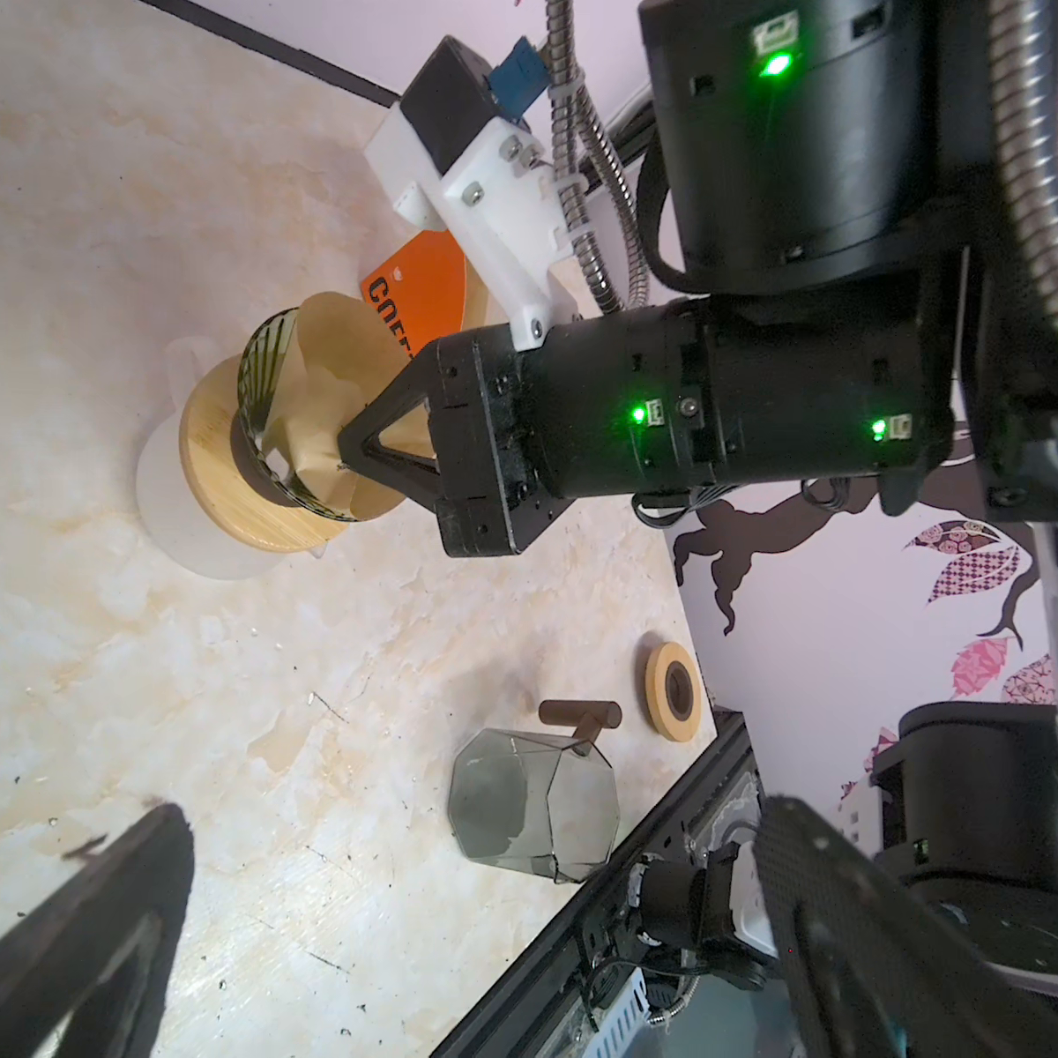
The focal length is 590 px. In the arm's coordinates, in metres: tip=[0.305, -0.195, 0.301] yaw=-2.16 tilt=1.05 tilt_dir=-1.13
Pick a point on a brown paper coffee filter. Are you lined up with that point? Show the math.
Brown paper coffee filter: pixel (342, 361)
Spot straight below the gripper: (77, 785)
Offset right in the image ≈ 0.043 m
Offset up in the image ≈ 0.170 m
Image right, in the arm's axes = (cos(yaw), sin(yaw)) = (cos(-2.16), sin(-2.16)) = (-0.556, -0.831)
Image up, in the arm's axes = (-sin(yaw), cos(yaw)) = (0.831, -0.556)
Move = offset right × image right + offset up × image up = 0.043 × (-0.556, -0.831) + 0.170 × (0.831, -0.556) = (0.117, -0.130) m
Target = tip + move = (0.305, -0.195) + (0.117, -0.130) = (0.422, -0.325) m
Length of the move = √(0.117² + (-0.130)²) = 0.175 m
Lined up (within 0.02 m)? 0.175 ≥ 0.02, so no
